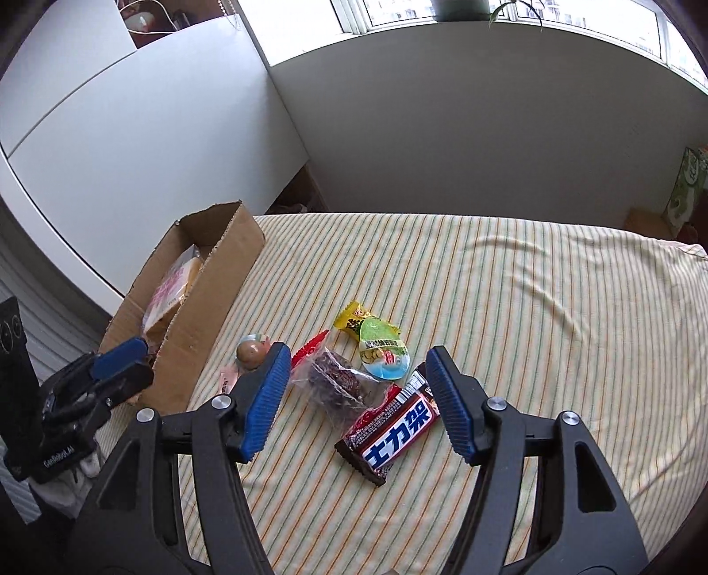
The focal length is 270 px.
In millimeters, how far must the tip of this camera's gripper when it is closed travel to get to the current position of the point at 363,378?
55

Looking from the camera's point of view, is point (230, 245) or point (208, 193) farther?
point (208, 193)

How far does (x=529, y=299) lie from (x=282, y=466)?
228 mm

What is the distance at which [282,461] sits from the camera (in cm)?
16.6

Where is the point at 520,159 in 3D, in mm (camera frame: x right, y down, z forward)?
(376, -273, 507)

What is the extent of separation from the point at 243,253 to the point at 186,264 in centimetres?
7.2

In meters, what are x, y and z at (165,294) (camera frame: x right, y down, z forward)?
(-0.215, 0.018, 0.253)

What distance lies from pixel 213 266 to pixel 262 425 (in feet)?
0.713

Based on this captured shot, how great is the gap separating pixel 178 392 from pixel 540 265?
0.357 meters

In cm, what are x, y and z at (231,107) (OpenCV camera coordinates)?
(-27.8, -38.0, 47.7)

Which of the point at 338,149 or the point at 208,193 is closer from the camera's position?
the point at 208,193

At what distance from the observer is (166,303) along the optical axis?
23.8 centimetres

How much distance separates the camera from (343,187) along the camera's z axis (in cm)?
80.3

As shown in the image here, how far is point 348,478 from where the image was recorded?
14.9cm

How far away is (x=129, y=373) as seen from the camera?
0.396ft

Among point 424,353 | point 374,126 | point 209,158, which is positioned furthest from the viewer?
point 374,126

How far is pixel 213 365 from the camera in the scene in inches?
9.51

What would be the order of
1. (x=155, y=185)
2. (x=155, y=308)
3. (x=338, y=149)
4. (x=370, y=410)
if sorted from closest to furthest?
1. (x=370, y=410)
2. (x=155, y=308)
3. (x=155, y=185)
4. (x=338, y=149)

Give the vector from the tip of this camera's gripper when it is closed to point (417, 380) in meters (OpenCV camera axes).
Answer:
(0.039, 0.030, 0.039)

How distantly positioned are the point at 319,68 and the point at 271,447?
695 mm

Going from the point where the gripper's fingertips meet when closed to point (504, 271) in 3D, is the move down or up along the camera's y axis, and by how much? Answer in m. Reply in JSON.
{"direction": "up", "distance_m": 0.042}

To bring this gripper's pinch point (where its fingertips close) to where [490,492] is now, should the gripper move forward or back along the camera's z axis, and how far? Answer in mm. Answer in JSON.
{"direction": "back", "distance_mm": 88}

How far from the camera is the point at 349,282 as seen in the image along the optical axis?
25.2 cm

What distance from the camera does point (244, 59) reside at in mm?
456

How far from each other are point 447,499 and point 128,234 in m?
0.540

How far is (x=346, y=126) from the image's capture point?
61.9 cm

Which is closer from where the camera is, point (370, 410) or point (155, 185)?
point (370, 410)
